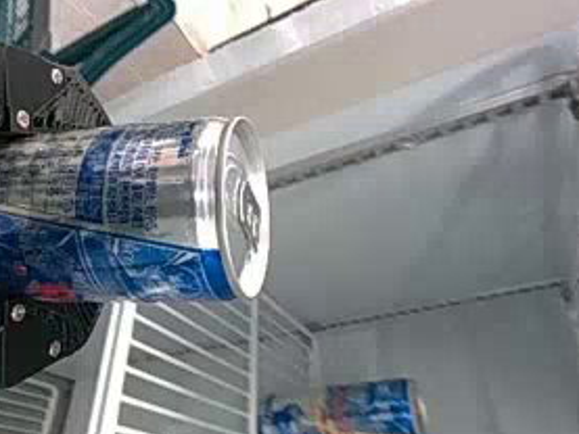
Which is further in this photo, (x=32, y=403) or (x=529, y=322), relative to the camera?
(x=32, y=403)

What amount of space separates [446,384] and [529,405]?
0.262 feet

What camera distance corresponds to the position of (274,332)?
50.5 centimetres

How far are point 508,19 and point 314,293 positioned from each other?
12.60 inches

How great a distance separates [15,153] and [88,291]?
47 mm

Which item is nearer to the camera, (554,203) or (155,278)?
(155,278)

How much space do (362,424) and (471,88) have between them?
251 mm

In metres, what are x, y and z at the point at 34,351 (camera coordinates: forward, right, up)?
(0.136, -0.080, -0.042)

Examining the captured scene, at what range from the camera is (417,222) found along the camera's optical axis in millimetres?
382

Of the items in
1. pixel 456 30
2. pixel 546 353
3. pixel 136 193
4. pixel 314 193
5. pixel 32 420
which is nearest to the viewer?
pixel 136 193

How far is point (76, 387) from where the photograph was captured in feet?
2.444

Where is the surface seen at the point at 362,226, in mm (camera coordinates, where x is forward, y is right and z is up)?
(384, 60, -8)

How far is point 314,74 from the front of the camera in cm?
25.9

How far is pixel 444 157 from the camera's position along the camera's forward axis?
31.6 cm

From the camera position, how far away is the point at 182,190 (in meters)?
0.114

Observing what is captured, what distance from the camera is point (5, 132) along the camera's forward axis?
127 millimetres

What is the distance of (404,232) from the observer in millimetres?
395

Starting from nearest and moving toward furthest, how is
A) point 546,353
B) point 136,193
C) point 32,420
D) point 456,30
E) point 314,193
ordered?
point 136,193 → point 456,30 → point 314,193 → point 546,353 → point 32,420

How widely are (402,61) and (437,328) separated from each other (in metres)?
0.378

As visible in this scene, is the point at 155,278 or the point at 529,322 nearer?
the point at 155,278

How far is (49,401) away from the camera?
2.308 feet

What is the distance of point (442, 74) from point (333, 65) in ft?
0.203

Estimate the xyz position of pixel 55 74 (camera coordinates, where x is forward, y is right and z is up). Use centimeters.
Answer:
(14.5, -7.8, 4.8)
